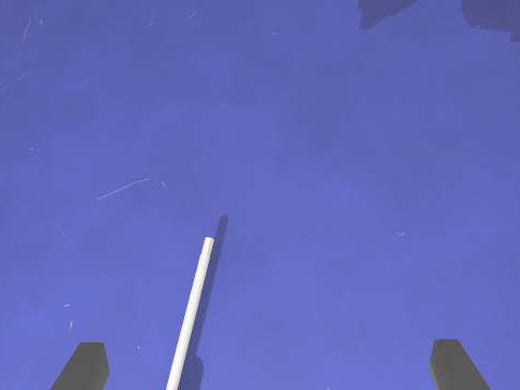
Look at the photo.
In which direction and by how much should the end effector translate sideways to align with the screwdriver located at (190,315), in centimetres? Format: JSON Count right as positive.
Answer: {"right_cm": -4.1}
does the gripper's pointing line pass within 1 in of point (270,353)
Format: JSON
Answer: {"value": false}
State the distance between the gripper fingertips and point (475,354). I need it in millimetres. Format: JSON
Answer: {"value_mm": 150}
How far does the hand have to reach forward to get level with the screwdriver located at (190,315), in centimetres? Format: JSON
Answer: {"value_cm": 9.6}
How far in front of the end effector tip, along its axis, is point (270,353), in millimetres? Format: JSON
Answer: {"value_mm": 86}
